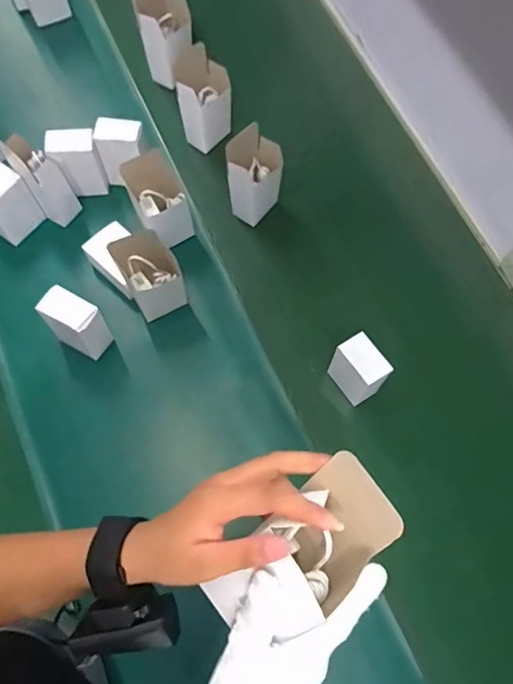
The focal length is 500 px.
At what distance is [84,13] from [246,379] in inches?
29.61

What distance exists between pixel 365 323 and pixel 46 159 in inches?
20.52

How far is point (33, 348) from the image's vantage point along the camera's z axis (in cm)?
71.2

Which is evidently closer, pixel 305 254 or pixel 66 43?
pixel 305 254

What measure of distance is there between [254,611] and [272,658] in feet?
0.100

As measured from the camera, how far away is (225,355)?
27.79 inches

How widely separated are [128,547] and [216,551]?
0.071 m

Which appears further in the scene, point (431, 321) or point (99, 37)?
point (99, 37)

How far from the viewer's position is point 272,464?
319 millimetres

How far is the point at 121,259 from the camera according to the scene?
0.632m

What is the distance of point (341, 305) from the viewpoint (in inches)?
31.74

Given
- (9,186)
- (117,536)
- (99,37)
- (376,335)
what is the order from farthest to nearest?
(99,37) > (376,335) > (9,186) > (117,536)

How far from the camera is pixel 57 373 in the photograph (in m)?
0.714

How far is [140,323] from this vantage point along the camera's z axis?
73.8 cm

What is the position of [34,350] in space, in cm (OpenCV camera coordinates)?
(-30.7, 1.6, 71.1)

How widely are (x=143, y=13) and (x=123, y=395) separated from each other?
0.591 m

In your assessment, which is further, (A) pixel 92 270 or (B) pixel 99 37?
(B) pixel 99 37

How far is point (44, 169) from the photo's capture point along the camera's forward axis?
72.8cm

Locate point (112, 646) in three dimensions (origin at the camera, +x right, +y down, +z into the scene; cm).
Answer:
(-9.7, 20.9, 32.4)

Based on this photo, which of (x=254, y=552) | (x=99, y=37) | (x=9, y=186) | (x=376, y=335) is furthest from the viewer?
(x=99, y=37)

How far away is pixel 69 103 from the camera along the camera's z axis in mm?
1075

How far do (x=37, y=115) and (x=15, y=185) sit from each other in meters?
0.460

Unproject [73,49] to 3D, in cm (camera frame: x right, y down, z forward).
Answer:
(-34.1, -54.4, 101.2)
